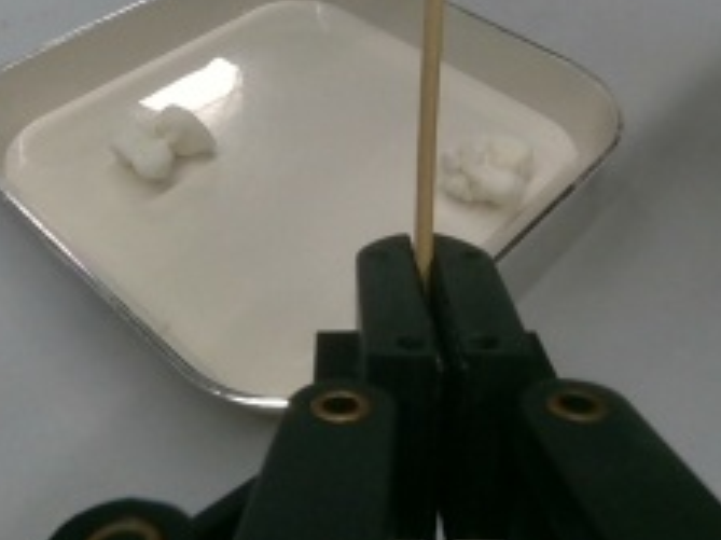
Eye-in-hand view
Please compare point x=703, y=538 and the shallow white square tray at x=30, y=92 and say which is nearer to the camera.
point x=703, y=538
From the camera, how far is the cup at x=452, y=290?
no cup in view
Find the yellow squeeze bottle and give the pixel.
no yellow squeeze bottle in view
